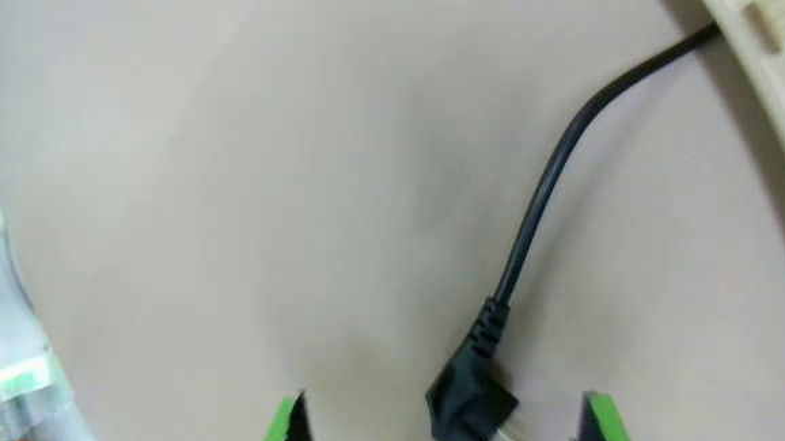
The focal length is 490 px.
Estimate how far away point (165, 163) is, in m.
0.22
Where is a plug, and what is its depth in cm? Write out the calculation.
Location: (471, 409)
Edge pixels: (426, 398), (503, 386)
Size in pixels = √((503 - 426)² + (398 - 386)²) = 78 px
Physical size ≈ 3.2 cm
Distance from the camera = focal length · physical size / size in pixels = 490 · 3.2 / 78 = 20.1 cm
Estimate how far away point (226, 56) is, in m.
0.21
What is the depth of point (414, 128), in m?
0.21
